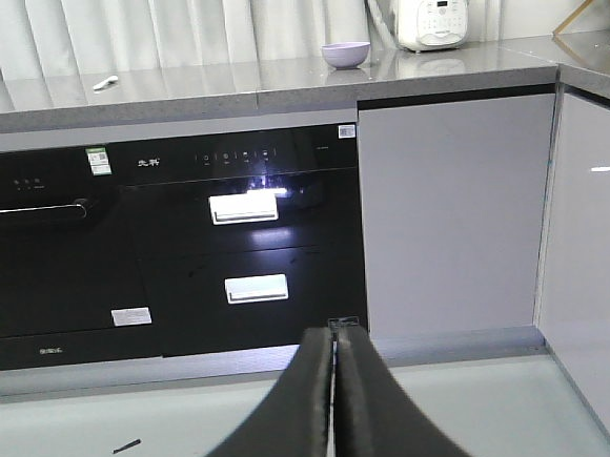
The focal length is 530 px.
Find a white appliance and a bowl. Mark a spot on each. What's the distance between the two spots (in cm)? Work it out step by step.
White appliance: pixel (428, 25), depth: about 149.4 cm
Bowl: pixel (347, 55), depth: about 140.8 cm
Offset in the image plane: about 25.5 cm
Depth offset = 149.4 - 140.8 = 8.6 cm
Total distance = sqrt(offset in the image plane^2 + depth offset^2) = sqrt(25.5^2 + 8.6^2) = 26.9 cm
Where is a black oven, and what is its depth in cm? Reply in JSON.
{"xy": [183, 246], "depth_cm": 134.1}
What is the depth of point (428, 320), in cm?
145.8
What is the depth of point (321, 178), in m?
1.277
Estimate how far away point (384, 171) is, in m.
1.276
